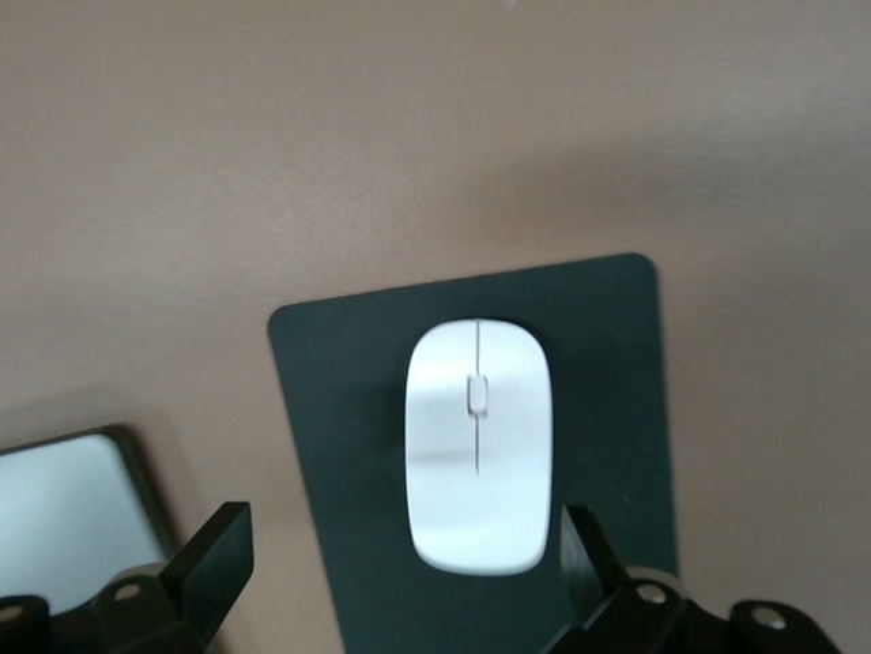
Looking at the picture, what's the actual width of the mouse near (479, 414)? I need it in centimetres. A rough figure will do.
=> Somewhere near 6 cm.
